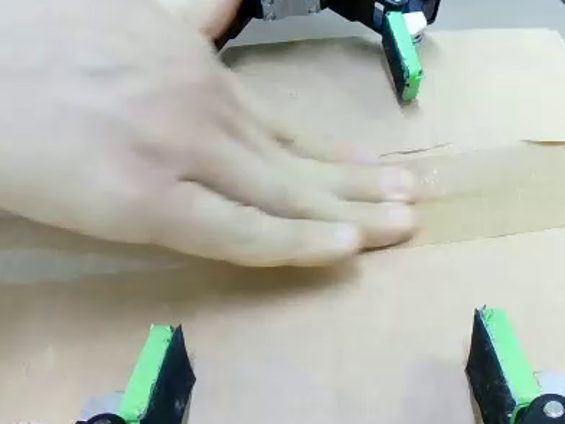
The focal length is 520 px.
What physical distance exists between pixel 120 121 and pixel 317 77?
139 millimetres

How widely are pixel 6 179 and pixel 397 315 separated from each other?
4.60 inches

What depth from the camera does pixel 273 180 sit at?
167mm

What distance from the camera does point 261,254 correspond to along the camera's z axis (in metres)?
0.157

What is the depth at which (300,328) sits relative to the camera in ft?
0.497

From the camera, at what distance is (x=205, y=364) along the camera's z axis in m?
0.145

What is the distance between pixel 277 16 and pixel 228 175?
5.11 inches

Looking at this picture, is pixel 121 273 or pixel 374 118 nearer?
pixel 121 273

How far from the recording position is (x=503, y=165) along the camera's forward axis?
20.3 cm

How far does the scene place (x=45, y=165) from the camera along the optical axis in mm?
128

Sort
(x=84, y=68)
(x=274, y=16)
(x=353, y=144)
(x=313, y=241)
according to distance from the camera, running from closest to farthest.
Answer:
(x=84, y=68) < (x=313, y=241) < (x=353, y=144) < (x=274, y=16)

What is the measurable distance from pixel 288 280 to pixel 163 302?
4.1 centimetres

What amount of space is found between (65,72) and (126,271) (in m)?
0.071

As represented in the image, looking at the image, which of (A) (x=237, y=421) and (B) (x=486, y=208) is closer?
(A) (x=237, y=421)

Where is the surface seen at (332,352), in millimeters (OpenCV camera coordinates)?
(14, 40, 145)

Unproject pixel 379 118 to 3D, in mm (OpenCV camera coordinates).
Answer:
(43, -41, 228)

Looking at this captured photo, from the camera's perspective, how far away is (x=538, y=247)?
0.528 feet

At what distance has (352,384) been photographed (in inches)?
5.42

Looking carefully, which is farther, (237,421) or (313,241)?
(313,241)

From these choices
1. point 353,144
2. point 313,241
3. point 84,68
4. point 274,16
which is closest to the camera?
point 84,68

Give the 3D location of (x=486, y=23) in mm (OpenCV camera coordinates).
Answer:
(202, -184, 467)

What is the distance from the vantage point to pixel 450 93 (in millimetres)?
237
